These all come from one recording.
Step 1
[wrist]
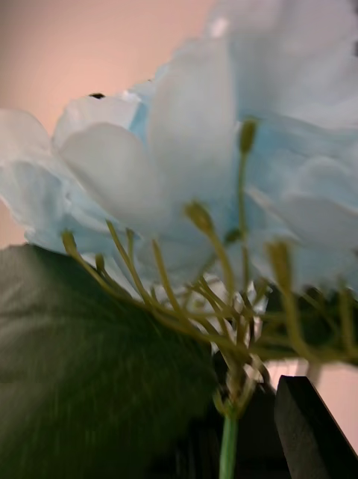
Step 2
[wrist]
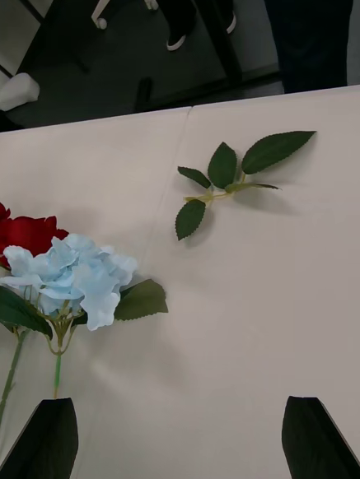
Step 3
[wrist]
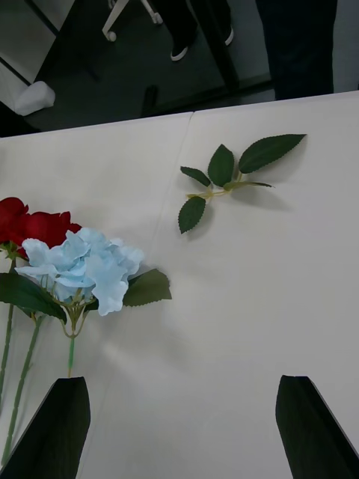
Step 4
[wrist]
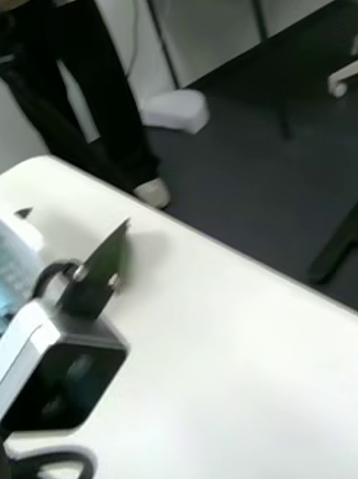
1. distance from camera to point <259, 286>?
Point <259, 286> has a depth from the camera of 63 cm.
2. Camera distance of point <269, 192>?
The distance between the lens and point <269, 192> is 196 cm.
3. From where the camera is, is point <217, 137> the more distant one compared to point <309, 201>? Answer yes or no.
yes
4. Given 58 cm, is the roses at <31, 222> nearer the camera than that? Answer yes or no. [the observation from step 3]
yes
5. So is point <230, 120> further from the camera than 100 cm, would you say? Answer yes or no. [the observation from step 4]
yes
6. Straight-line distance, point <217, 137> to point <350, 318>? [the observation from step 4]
Going straight from point <217, 137> to point <350, 318> covers 186 cm.
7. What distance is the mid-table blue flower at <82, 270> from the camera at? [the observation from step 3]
The mid-table blue flower at <82, 270> is at a depth of 28 cm.
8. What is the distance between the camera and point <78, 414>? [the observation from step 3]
Measured from the camera, point <78, 414> is 10 cm away.
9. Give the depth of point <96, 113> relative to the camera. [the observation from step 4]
The picture puts point <96, 113> at a depth of 192 cm.
